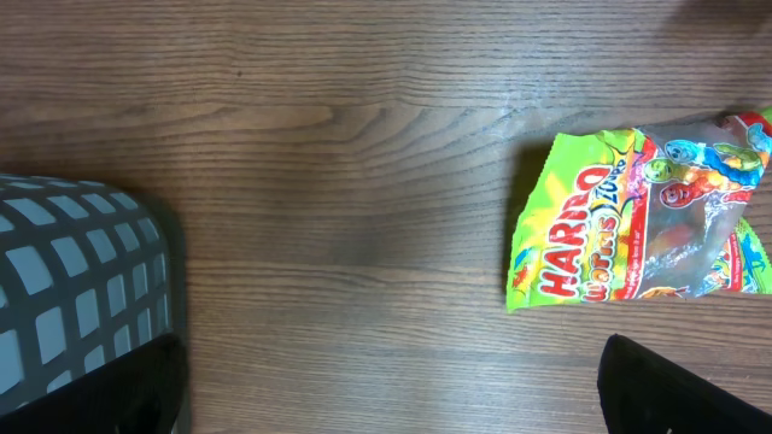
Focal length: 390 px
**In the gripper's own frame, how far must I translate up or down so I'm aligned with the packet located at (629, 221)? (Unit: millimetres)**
Down: 46mm

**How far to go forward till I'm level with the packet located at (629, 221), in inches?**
6.6in

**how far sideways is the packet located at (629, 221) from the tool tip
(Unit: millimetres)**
Right: 165mm

